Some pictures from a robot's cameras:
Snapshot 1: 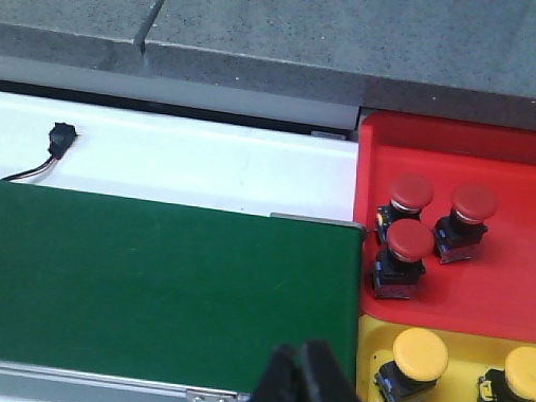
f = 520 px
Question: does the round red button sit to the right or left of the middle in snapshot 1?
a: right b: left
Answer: a

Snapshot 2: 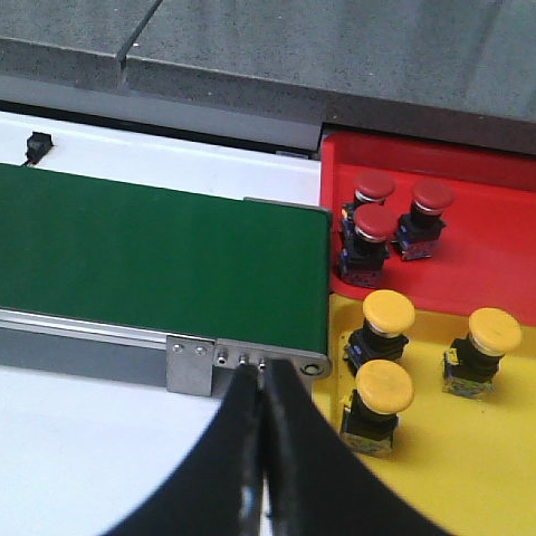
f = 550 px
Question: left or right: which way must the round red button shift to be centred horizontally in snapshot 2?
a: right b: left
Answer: b

